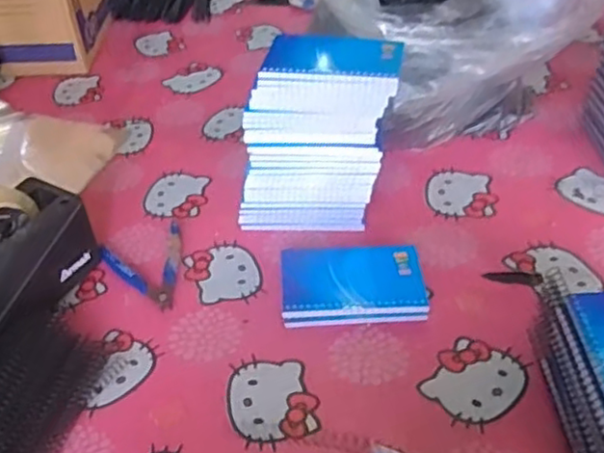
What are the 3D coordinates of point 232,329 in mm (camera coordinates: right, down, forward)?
(-65, 97, 623)

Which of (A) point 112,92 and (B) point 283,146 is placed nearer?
(B) point 283,146

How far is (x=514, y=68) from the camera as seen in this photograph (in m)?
0.77

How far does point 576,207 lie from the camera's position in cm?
74.2

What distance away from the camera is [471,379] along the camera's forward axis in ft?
1.91

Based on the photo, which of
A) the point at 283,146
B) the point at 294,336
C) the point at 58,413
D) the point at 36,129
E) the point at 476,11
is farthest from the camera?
the point at 36,129

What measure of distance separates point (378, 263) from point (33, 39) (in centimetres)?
63.8

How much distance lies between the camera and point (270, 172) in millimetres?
697

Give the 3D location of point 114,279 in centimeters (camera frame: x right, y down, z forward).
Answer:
(-19.4, 5.5, 67.3)

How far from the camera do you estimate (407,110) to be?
0.74 meters

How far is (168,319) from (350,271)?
18.1 centimetres

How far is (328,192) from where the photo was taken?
70.4cm

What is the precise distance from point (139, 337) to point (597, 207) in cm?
49.7

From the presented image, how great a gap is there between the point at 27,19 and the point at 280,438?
2.387ft

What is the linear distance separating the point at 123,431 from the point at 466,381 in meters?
0.29

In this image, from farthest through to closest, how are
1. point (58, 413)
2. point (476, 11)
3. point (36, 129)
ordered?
point (36, 129), point (476, 11), point (58, 413)

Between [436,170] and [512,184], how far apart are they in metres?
0.08

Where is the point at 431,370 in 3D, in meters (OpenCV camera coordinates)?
(0.110, 0.124, 0.586)

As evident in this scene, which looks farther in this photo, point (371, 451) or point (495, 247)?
point (495, 247)

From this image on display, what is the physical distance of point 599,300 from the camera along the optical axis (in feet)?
1.71

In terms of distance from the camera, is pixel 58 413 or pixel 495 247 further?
pixel 495 247

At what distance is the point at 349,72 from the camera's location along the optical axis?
2.101 ft

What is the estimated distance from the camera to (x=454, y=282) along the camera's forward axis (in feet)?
2.17
